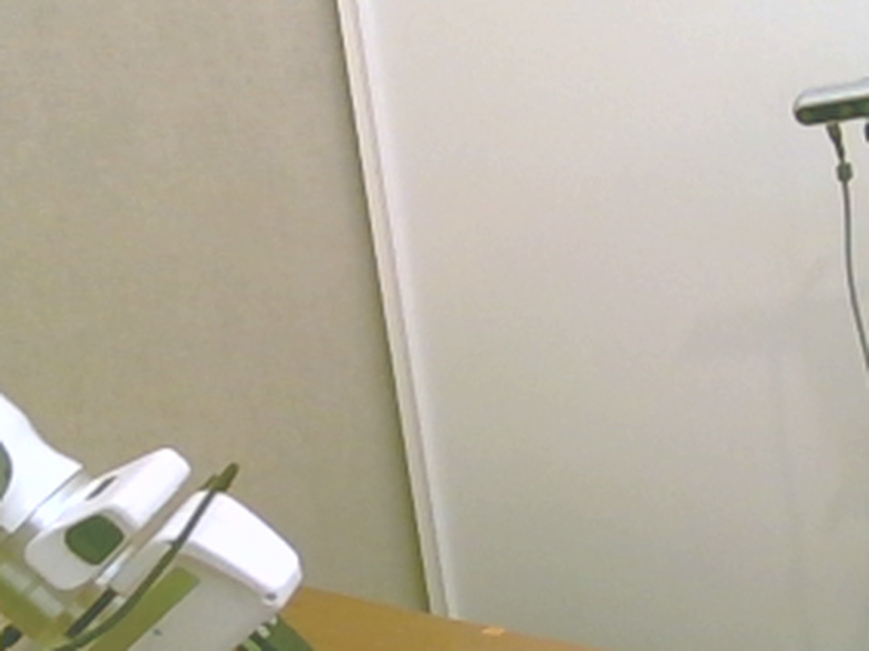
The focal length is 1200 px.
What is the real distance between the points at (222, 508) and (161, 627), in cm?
7.8
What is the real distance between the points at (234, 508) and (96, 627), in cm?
10.9
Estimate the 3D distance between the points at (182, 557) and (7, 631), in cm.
14.3
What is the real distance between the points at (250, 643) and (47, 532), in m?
0.122
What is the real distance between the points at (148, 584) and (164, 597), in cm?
1.1
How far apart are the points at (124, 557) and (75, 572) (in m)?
0.026
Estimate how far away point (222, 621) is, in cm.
64.5
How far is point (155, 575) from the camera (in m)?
0.644
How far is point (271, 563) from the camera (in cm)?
63.2
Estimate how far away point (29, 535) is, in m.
0.624
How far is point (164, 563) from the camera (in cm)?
63.9
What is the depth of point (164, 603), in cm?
64.8
